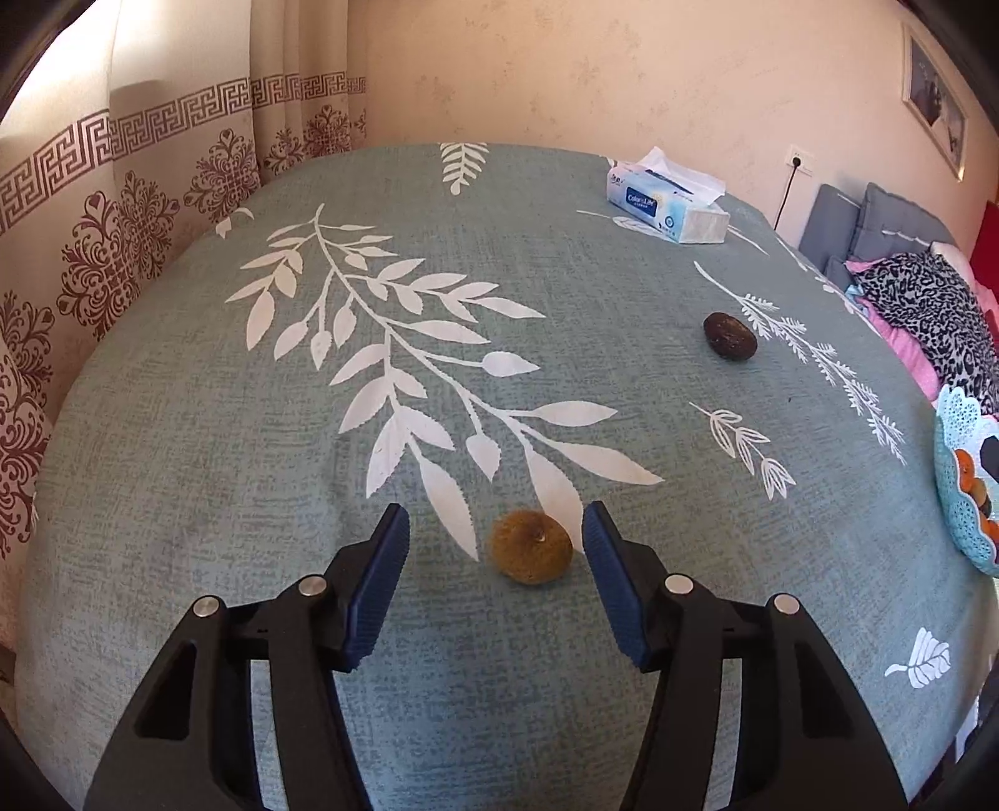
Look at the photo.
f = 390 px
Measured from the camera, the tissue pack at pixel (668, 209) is 0.327 m away.
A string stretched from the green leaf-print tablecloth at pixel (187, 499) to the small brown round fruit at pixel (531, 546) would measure 0.143 m.
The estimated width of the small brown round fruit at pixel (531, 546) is 0.028 m.
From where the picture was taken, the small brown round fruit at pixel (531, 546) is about 0.116 m away.
